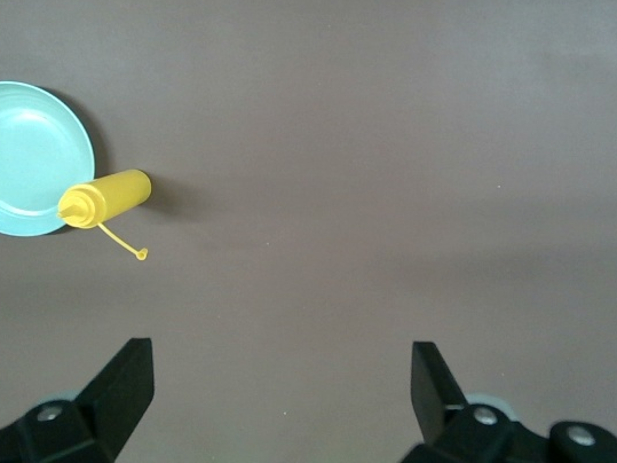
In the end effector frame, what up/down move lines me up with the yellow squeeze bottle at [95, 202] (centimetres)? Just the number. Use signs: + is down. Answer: -1.4
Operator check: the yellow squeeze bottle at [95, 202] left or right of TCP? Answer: left
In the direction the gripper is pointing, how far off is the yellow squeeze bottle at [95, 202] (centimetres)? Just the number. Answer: 28.9
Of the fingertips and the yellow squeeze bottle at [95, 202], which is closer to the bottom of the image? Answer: the fingertips
